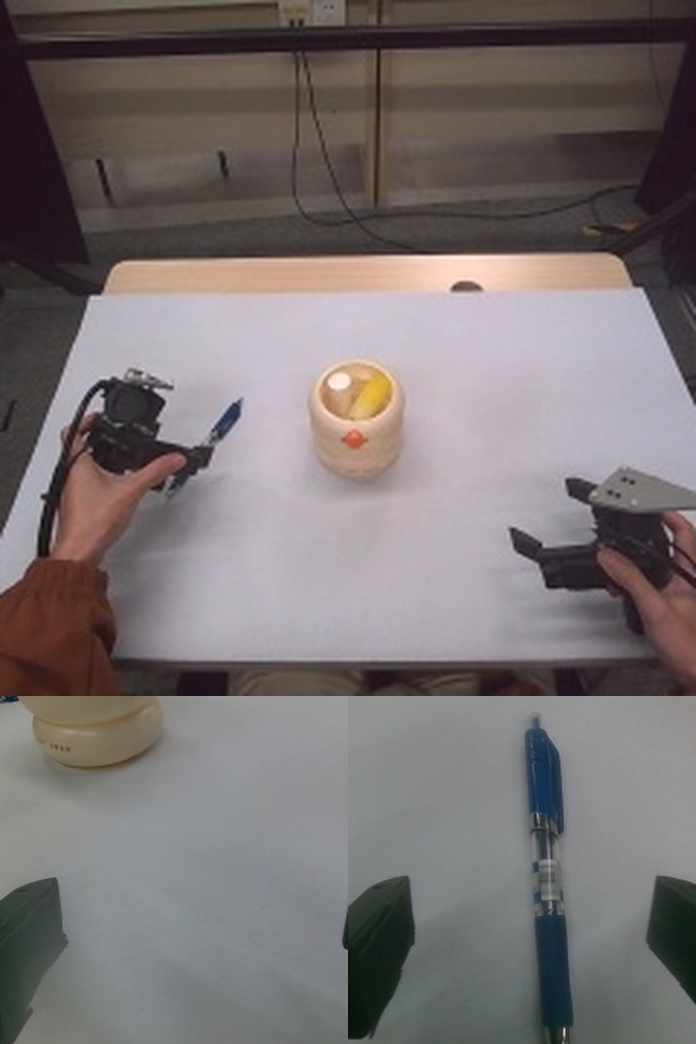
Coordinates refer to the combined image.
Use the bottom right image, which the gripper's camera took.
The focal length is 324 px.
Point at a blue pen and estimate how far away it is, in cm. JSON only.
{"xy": [550, 897], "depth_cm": 12.8}
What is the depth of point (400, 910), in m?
0.085
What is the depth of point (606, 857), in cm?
14.0
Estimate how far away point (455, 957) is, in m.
0.125
